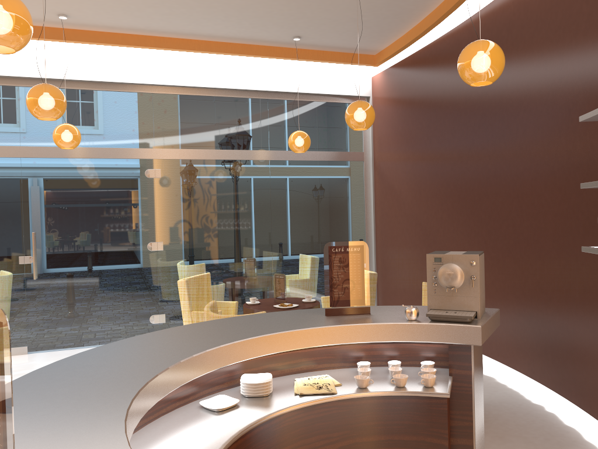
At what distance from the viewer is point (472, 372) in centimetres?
263

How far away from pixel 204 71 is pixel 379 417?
5912 millimetres

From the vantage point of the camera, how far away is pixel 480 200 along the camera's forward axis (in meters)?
5.61

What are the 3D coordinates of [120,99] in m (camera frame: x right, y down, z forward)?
(-2.40, -1.68, 6.96)

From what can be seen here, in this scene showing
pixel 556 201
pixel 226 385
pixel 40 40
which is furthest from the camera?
pixel 40 40

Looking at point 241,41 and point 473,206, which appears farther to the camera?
point 241,41

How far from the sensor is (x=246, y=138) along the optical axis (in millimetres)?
7532

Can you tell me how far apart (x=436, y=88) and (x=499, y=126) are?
1433 millimetres

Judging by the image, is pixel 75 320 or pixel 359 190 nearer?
pixel 75 320

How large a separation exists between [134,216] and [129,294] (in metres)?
1.06

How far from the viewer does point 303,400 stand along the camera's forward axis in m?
2.38

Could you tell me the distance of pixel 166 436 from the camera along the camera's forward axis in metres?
2.02

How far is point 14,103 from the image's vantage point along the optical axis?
6537mm

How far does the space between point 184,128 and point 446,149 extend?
354 cm

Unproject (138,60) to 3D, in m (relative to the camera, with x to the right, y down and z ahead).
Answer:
(-2.16, -2.20, 6.94)

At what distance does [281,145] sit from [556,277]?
14.6 ft

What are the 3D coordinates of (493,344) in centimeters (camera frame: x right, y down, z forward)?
(205, 126, 545)

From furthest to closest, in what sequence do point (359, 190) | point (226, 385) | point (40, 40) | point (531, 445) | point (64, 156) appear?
point (359, 190), point (64, 156), point (40, 40), point (531, 445), point (226, 385)

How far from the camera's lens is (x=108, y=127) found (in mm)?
6910

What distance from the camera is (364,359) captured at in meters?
2.86

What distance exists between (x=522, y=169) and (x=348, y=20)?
2813mm

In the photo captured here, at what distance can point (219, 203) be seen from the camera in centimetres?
741

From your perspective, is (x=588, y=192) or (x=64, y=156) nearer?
(x=588, y=192)
